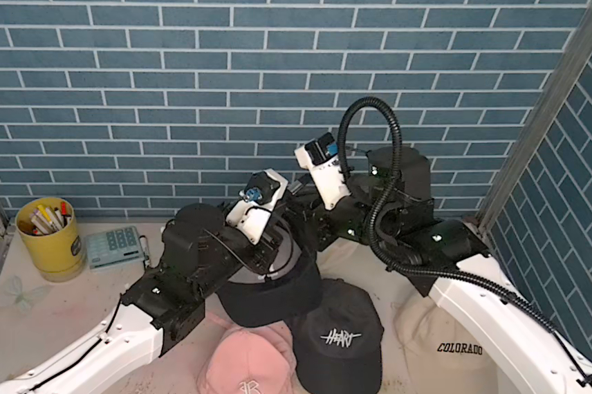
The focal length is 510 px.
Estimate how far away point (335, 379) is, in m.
0.966
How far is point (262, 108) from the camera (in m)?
1.035
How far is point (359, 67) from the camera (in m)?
0.967
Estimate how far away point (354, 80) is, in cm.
98.5
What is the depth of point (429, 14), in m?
0.895
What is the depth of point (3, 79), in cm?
98.7
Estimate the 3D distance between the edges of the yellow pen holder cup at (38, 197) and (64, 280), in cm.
18.3
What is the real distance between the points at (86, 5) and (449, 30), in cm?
64.7
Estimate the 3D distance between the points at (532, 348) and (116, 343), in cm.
40.6
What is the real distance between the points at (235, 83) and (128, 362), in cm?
64.8
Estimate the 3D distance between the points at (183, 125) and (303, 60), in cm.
27.4
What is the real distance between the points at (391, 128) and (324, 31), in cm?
47.1
